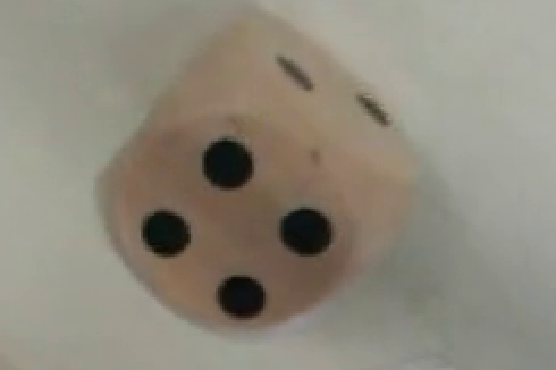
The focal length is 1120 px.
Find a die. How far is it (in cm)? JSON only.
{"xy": [257, 187], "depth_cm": 13.0}
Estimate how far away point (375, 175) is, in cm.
13.2
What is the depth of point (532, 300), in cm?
15.7
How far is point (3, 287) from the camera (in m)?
0.174
